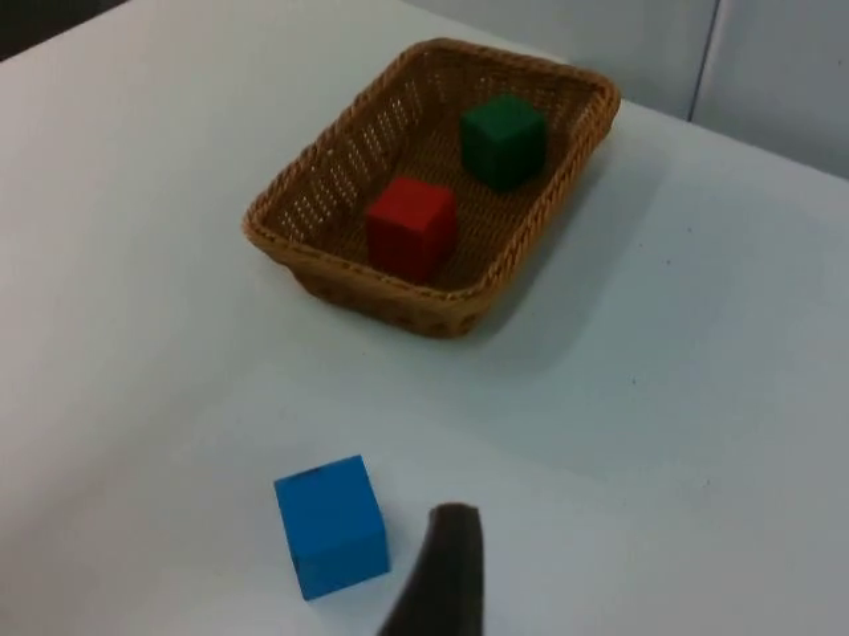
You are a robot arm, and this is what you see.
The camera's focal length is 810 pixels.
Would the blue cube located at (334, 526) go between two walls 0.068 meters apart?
Yep

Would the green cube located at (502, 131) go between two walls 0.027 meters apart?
Nope

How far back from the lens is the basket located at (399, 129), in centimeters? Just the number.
69.5

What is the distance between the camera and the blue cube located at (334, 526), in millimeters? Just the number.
420

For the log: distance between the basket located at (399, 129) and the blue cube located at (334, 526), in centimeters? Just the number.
39.3

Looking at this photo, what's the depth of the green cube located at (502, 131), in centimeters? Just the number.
62.6

